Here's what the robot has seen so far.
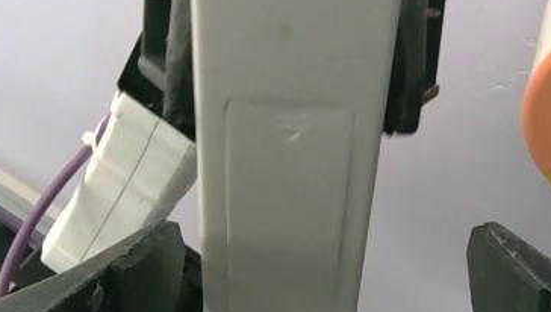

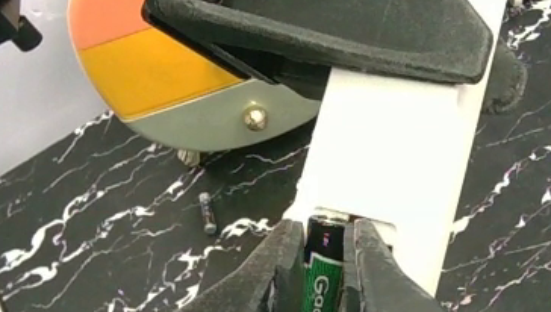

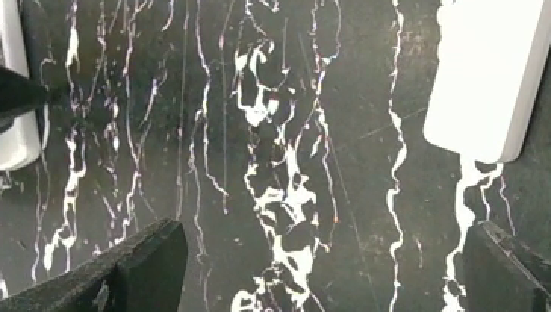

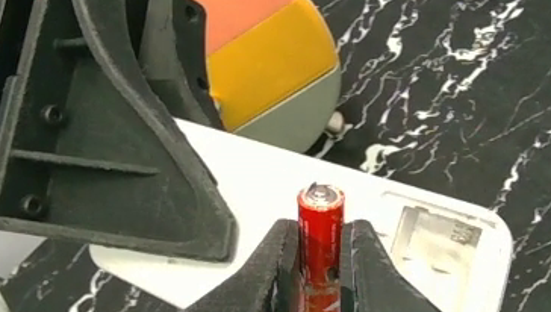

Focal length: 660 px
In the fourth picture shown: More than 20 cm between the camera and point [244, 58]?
yes

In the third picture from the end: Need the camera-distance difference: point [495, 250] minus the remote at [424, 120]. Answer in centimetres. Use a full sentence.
Depth-wise, point [495, 250] exceeds the remote at [424, 120] by 36.1 cm.

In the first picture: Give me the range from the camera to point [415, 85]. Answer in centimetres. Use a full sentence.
The range from the camera to point [415, 85] is 12.2 cm.

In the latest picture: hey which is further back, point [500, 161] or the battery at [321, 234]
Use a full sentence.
Between point [500, 161] and the battery at [321, 234], the one lying at greater depth is point [500, 161].

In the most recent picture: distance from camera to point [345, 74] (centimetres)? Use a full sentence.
The depth of point [345, 74] is 68.8 cm.

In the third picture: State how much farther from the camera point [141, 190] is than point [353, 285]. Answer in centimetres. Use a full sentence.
Behind point [353, 285], at a greater camera distance, sits point [141, 190], by 11.9 cm.

